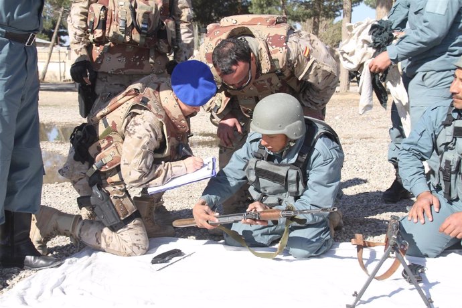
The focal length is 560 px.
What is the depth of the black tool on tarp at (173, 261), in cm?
376.6
